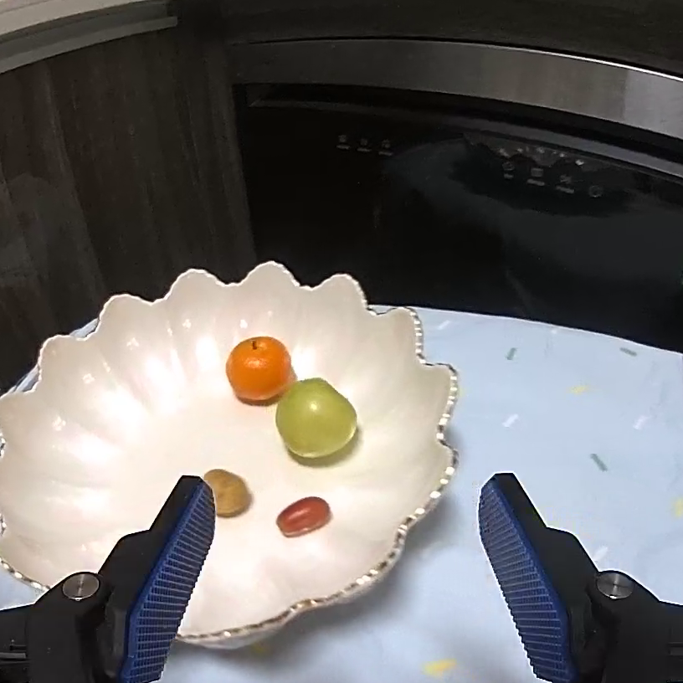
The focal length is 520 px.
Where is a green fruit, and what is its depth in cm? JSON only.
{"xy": [315, 418], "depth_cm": 28.8}
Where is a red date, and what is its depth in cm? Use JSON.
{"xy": [304, 515], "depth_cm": 27.0}
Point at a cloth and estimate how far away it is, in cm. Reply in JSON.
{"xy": [573, 440], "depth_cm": 31.6}
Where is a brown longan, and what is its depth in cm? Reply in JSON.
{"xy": [227, 492], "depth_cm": 27.6}
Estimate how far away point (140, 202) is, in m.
0.588
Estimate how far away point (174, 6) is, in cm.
50.6
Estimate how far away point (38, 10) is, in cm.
36.3
